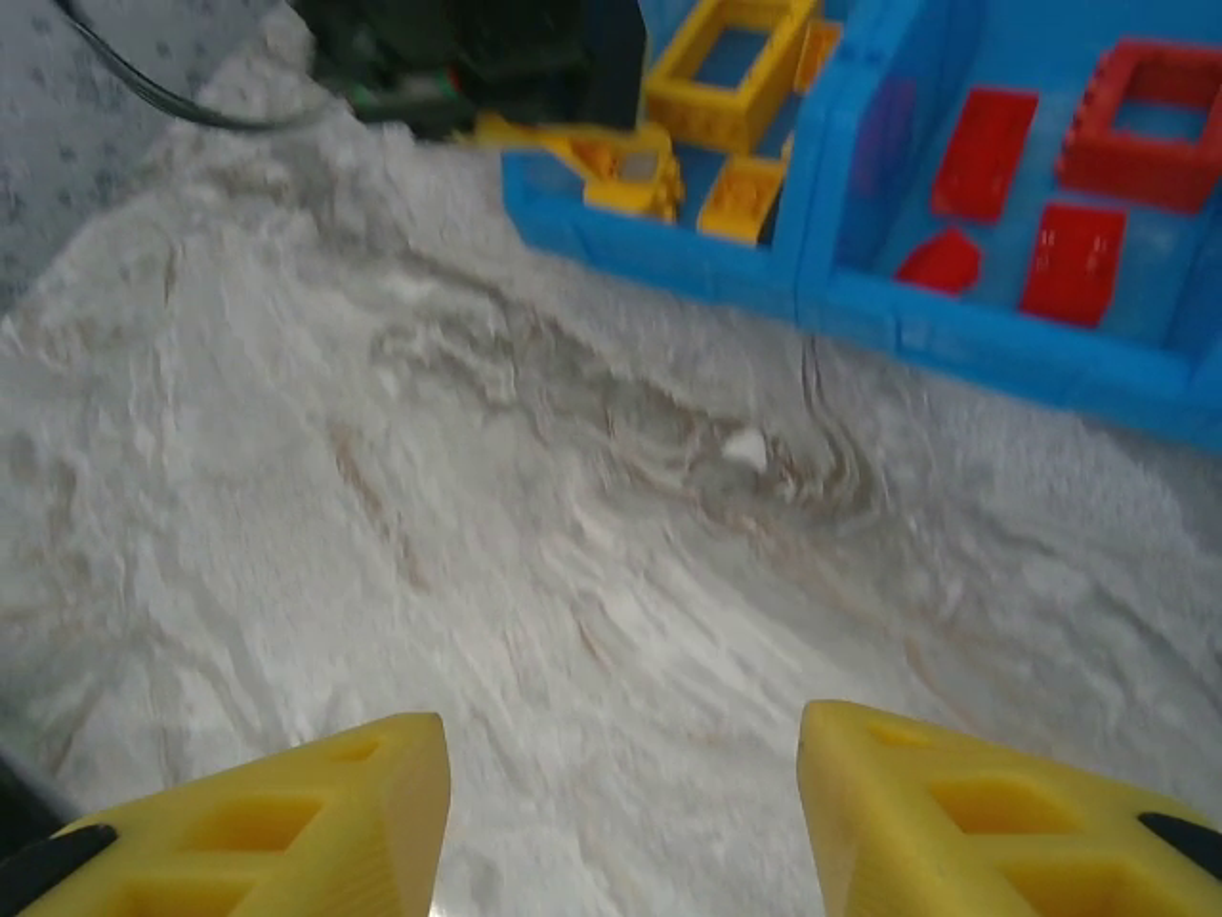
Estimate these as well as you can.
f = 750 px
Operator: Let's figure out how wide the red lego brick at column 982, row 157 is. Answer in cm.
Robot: roughly 3.1 cm
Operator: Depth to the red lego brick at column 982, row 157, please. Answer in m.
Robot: roughly 0.342 m
